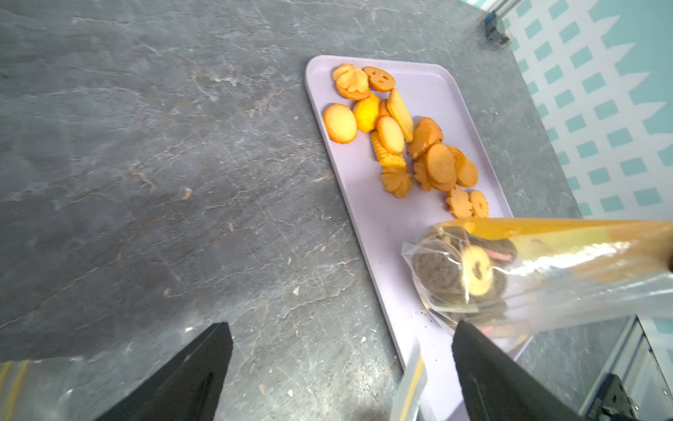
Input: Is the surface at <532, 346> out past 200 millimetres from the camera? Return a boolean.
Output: true
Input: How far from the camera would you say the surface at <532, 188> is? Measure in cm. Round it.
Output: roughly 44 centimetres
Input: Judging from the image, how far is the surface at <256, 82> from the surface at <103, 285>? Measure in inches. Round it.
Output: roughly 8 inches
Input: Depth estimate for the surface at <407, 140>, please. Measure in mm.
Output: roughly 294 millimetres
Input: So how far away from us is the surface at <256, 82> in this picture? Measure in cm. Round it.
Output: roughly 23 centimetres
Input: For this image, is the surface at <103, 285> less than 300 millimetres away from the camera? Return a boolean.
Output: true
